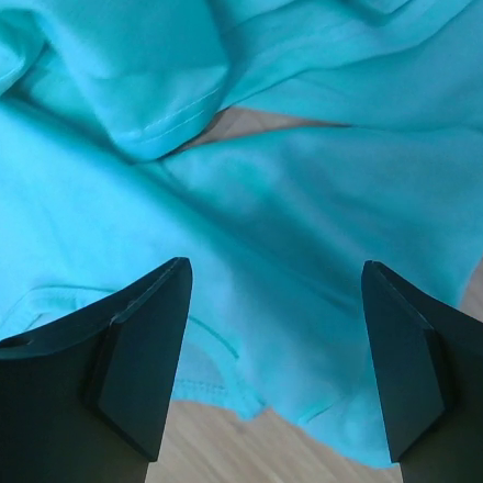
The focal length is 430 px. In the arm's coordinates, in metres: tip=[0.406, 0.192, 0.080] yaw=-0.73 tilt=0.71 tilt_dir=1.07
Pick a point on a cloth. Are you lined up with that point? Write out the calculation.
Cloth: pixel (76, 68)
Spot straight below the gripper: (294, 241)
Gap right in the image ~ -0.070 m
Gap up in the image ~ 0.069 m
Image right, in the arm's axes = (cos(yaw), sin(yaw)) = (cos(-0.73), sin(-0.73)) = (0.745, -0.667)
Image up, in the arm's axes = (-sin(yaw), cos(yaw)) = (0.667, 0.745)
Move = gap right * image right + gap up * image up = -0.070 * (0.745, -0.667) + 0.069 * (0.667, 0.745) = (-0.006, 0.098) m
Goal = tip + move = (0.406, 0.192) + (-0.006, 0.098) = (0.400, 0.290) m
Distance to move = sqrt((-0.006)**2 + 0.098**2) = 0.098 m
Lined up (within 0.02 m)? 0.098 >= 0.02, so no
